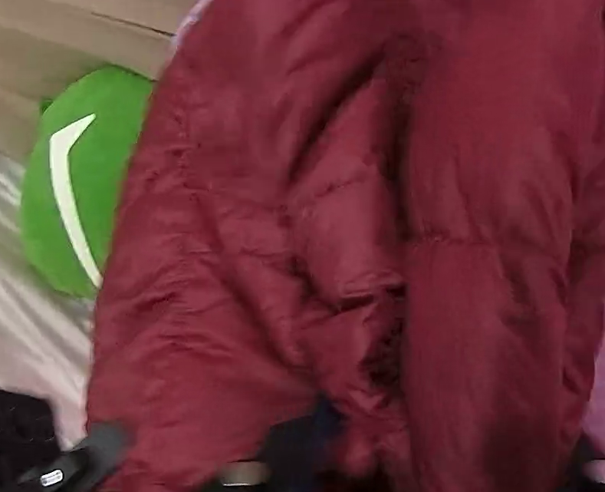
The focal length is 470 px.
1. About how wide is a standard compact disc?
A standard compact disc is 12 cm across.
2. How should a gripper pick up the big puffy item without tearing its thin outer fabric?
Pinch a thick fold gently
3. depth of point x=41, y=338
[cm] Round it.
72 cm
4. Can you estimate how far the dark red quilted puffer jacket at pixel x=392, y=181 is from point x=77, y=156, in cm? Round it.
66 cm
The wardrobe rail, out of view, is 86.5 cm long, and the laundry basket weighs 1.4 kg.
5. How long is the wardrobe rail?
The wardrobe rail is 86.5 cm long.
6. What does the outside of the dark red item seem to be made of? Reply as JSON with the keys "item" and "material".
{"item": "dark red puffy item", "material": "thin, slightly shiny synthetic fabric"}
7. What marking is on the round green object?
A bent white stripe
